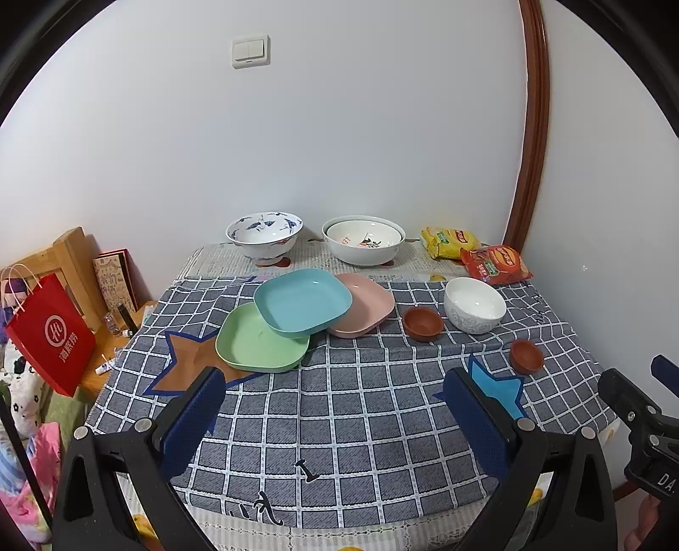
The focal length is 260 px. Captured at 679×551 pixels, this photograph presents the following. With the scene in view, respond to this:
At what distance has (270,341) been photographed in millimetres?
401

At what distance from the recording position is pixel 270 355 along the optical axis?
1.240ft

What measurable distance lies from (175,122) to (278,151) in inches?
11.92

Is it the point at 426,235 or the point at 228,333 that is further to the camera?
the point at 426,235

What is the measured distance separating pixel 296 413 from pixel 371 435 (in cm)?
9.6

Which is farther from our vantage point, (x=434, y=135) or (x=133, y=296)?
(x=133, y=296)

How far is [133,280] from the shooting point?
70.5cm

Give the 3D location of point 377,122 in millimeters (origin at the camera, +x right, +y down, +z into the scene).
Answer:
(105, -429, 539)

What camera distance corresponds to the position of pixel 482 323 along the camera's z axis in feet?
1.23

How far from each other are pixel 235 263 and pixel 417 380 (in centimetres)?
47.7

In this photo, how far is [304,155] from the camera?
1.894 ft

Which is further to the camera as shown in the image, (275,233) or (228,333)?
(275,233)

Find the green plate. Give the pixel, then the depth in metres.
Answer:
(254, 346), 0.394 metres

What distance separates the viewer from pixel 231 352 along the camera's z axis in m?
0.38

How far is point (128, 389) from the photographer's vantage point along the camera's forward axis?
28.2 cm

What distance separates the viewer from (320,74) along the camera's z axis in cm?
45.5

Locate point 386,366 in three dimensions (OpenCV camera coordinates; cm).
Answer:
(7.3, 10.3, 36.3)

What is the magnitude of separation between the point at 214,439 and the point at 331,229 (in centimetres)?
51.6
